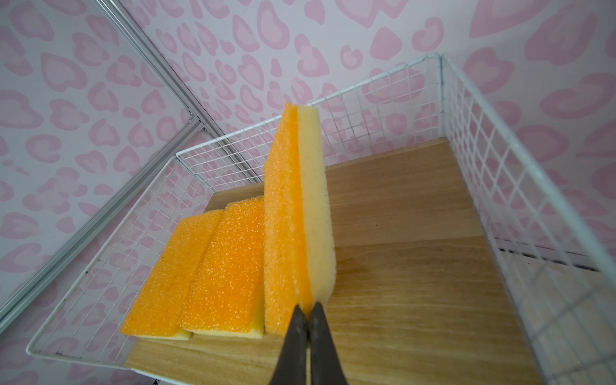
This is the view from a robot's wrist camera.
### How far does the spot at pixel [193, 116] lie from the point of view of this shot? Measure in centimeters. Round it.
Looks like 69 centimeters.

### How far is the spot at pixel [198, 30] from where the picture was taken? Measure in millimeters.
Close to 480 millimeters.

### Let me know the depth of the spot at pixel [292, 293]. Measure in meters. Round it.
It's about 0.09 meters away.

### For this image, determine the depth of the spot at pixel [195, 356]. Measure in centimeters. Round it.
It's 17 centimeters away.

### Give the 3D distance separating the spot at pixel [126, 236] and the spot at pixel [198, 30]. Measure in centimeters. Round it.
roughly 55 centimeters

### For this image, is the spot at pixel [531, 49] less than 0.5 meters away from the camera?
Yes

